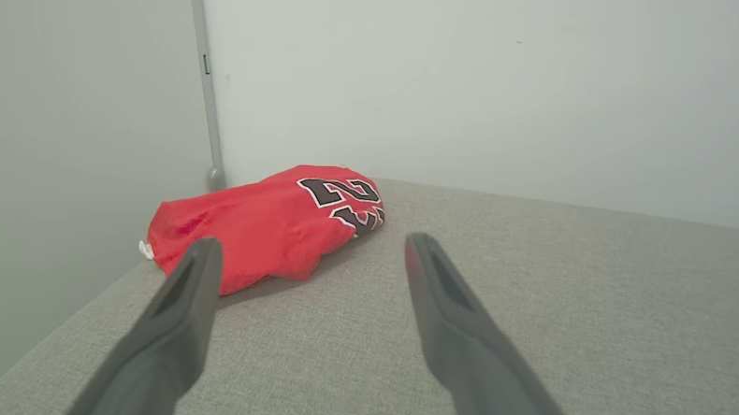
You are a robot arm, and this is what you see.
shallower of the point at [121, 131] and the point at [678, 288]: The point at [678, 288].
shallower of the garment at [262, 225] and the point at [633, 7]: The garment at [262, 225].
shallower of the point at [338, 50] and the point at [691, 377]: The point at [691, 377].
